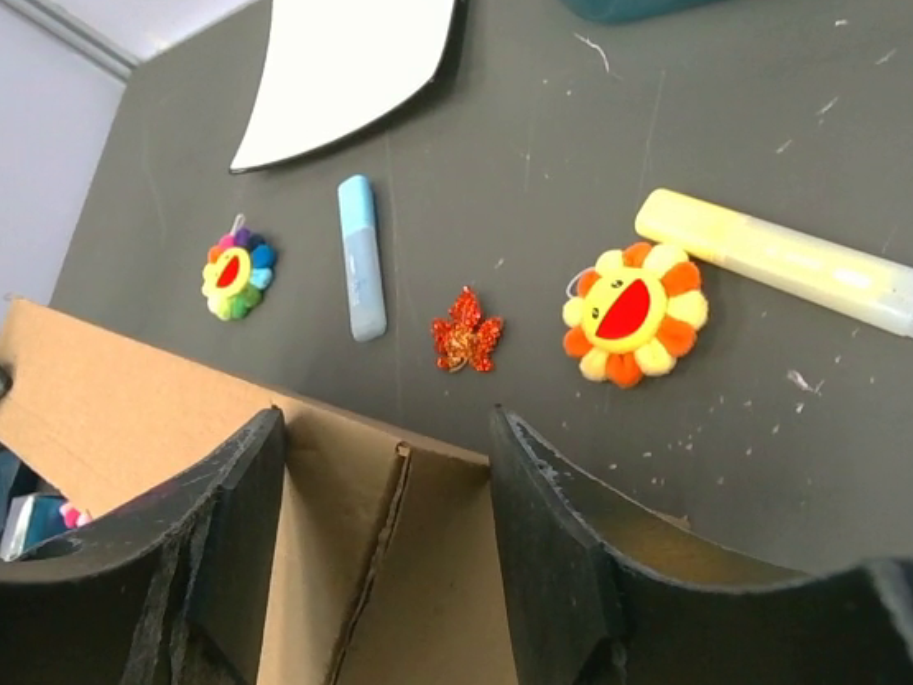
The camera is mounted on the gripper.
1. Would panning the wrist camera slightly right bring the rainbow flower toy at column 237, row 274 nearer the image centre?
A) yes B) no
B
2. Which half of the picture (left or right) would you mask so that the rainbow flower toy at column 237, row 274 disappears?
A) right B) left
B
